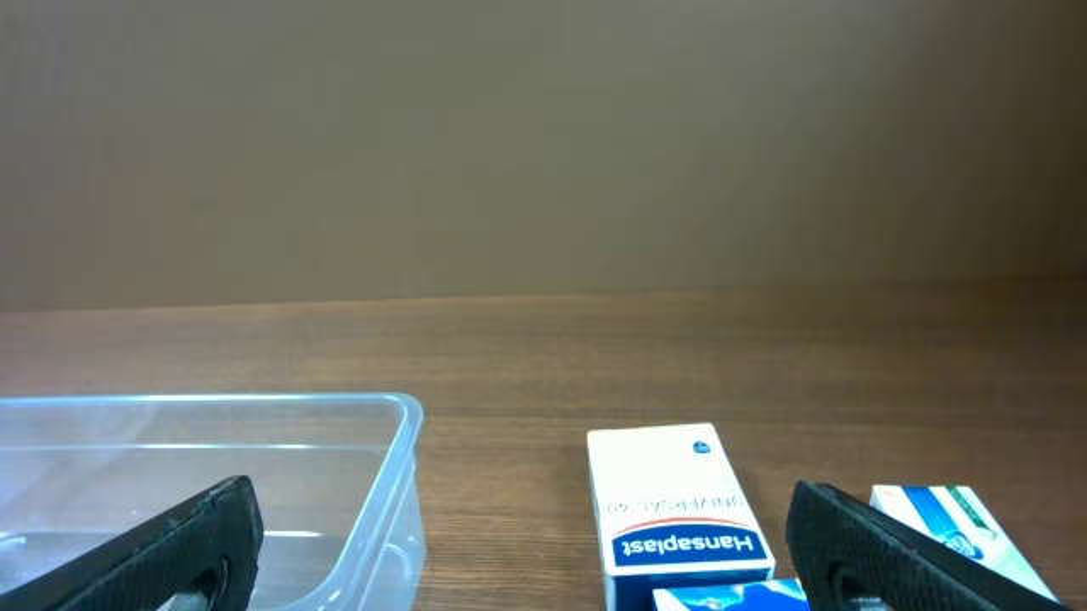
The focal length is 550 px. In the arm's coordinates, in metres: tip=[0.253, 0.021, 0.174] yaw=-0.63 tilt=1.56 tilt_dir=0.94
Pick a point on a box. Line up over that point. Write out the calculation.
Box: pixel (681, 537)
Spot straight below the gripper: below the picture
Offset right in the picture ≈ 0.062 m
Offset up in the picture ≈ 0.128 m
Picture right, in the arm's axes = (cos(yaw), sin(yaw)) = (cos(-0.63), sin(-0.63)) = (0.808, -0.589)
Picture up, in the arm's axes = (-sin(yaw), cos(yaw)) = (0.589, 0.808)
Move = offset right × picture right + offset up × picture up = 0.062 × (0.808, -0.589) + 0.128 × (0.589, 0.808) = (0.125, 0.067) m
Goal = tip + move = (0.253, 0.021) + (0.125, 0.067) = (0.378, 0.088) m
Distance to move = √(0.125² + 0.067²) = 0.142 m
Lined up before the move (within 0.02 m)? 0.142 ≥ 0.02, so no
